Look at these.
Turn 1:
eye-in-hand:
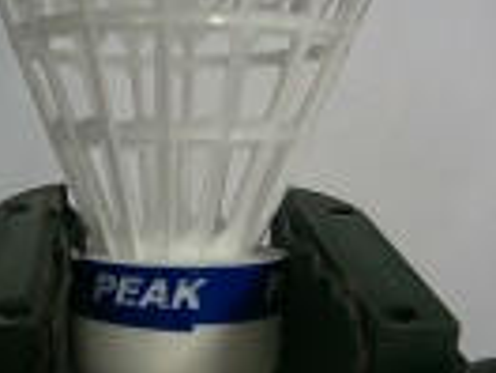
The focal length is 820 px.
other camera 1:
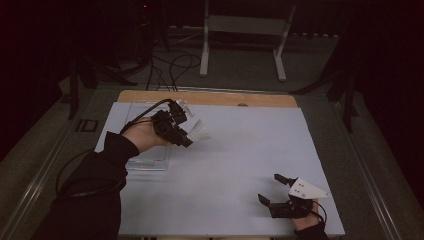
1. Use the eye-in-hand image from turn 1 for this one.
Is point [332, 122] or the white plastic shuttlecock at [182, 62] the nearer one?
white plastic shuttlecock at [182, 62]
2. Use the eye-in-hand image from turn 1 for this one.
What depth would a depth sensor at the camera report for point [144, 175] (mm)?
83
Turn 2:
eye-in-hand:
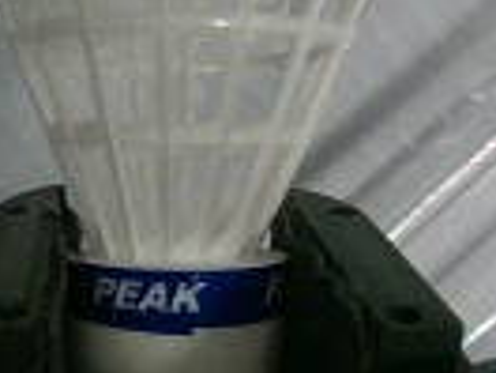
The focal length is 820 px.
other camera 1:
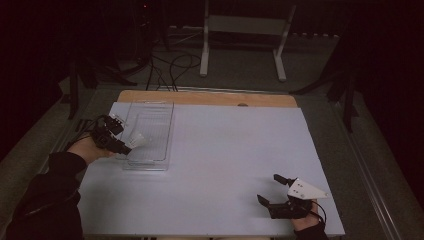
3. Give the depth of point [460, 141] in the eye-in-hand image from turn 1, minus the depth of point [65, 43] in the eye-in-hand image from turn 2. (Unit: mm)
229
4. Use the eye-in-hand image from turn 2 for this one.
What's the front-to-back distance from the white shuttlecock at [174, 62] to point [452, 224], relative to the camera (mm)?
111
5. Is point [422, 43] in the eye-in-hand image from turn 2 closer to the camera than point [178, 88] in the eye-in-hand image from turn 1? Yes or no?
No
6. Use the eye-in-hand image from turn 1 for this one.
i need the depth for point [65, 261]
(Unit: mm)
90
